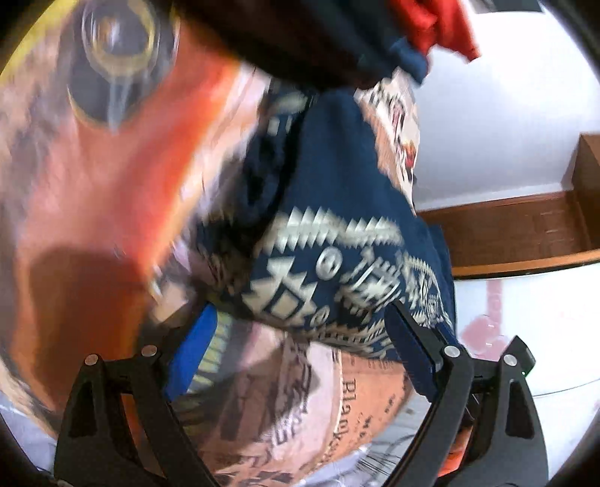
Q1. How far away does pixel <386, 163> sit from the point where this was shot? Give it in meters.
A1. 0.39

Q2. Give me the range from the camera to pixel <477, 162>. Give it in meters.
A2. 1.46

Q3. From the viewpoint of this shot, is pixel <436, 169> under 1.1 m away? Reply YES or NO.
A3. NO

